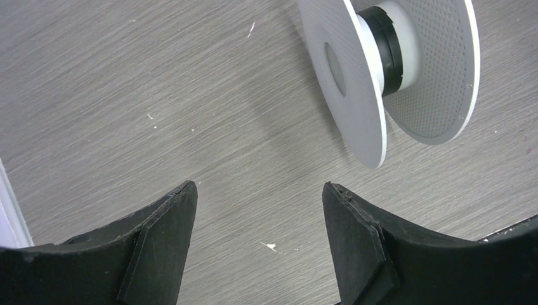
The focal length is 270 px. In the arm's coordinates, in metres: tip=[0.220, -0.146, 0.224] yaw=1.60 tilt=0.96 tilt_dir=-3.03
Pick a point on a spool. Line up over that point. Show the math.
Spool: pixel (394, 49)
Spot straight below the gripper: (285, 180)
Offset right in the picture: about 0.096 m
Offset up in the picture: about 0.107 m
Picture right, in the arm's axes = (cos(yaw), sin(yaw)) = (cos(1.60), sin(1.60)) = (-0.029, 1.000)
Picture up, in the arm's axes = (-sin(yaw), cos(yaw)) = (-1.000, -0.029)
Move = offset right * picture right + offset up * picture up = 0.096 * (-0.029, 1.000) + 0.107 * (-1.000, -0.029) = (-0.110, 0.093) m
New position = tip + move = (0.220, -0.146) + (-0.110, 0.093) = (0.110, -0.053) m
Length of the move = sqrt((-0.110)^2 + 0.093^2) = 0.144 m
Lined up before moving (within 0.02 m)? 0.144 >= 0.02, so no
